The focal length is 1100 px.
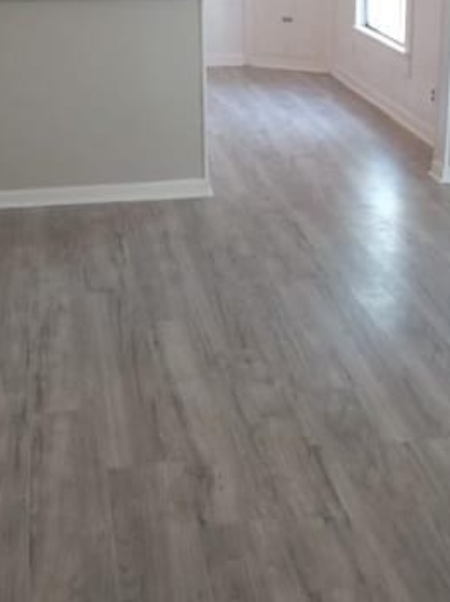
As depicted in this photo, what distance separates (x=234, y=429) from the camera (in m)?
3.31

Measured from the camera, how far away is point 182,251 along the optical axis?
4742 mm

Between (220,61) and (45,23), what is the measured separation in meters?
3.78

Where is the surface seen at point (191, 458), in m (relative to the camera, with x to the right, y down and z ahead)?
(-0.09, 0.44, 3.16)

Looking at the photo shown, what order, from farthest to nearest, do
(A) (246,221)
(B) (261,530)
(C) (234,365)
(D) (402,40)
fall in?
(D) (402,40), (A) (246,221), (C) (234,365), (B) (261,530)

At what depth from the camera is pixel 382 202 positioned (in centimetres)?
538

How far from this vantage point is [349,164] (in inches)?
237

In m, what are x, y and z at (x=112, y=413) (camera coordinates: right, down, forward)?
(-0.34, 0.33, 3.41)

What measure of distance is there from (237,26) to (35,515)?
21.1ft

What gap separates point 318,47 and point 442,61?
10.1ft

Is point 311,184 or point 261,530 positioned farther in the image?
point 311,184

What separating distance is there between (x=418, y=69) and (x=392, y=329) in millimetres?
3110

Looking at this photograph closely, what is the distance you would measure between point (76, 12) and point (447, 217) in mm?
1993

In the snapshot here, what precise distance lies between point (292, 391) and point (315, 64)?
5.48m

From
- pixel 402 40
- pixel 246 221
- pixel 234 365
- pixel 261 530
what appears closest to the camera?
pixel 261 530

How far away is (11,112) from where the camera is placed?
206 inches

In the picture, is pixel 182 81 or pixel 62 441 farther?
pixel 182 81

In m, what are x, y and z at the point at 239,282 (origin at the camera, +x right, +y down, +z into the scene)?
(0.06, -0.07, 4.39)

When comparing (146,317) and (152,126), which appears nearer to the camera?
(146,317)

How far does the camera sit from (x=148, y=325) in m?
4.02

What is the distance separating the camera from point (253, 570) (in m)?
2.66

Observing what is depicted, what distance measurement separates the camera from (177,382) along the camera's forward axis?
3.60 meters

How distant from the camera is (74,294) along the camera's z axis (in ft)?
14.1
